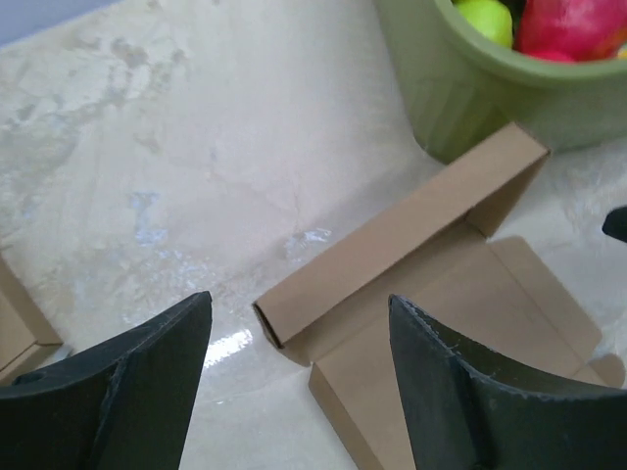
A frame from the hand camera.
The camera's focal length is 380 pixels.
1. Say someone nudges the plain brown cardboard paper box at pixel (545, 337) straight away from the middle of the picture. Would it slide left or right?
right
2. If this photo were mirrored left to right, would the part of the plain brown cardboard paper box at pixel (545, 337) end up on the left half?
yes
